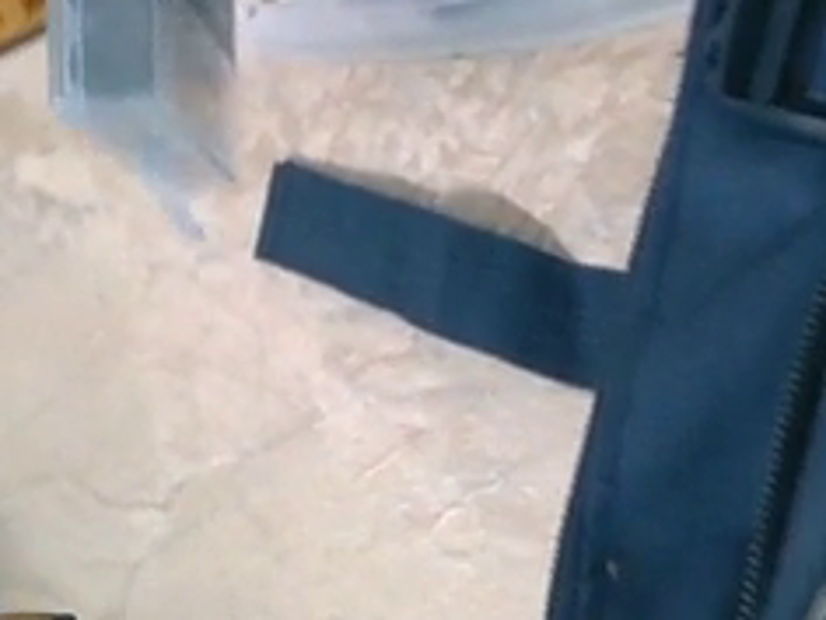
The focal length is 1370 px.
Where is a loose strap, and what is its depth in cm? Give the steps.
Position in the image: (432, 264)
Endpoints: (414, 325), (455, 214)
Apparent span = sqrt((455 - 414)^2 + (325 - 214)^2) = 118 px
True span: about 2.6 cm
Distance = focal length * true span / apparent span = 1370 * 2.6 / 118 = 30.2 cm
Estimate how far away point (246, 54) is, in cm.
36.2
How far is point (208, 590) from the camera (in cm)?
33.2
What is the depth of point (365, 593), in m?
0.298
